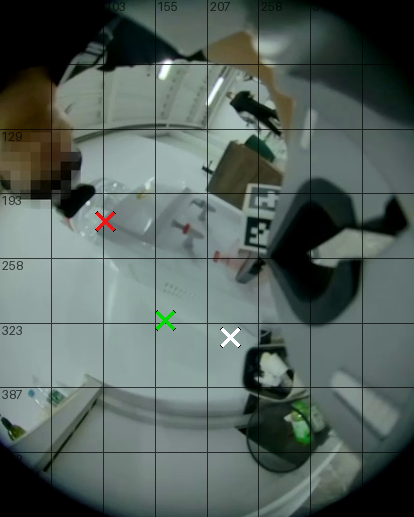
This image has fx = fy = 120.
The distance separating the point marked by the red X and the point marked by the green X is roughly 41.9 cm.
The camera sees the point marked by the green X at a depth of 45.5 cm.
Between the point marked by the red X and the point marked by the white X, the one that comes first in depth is the point marked by the red X.
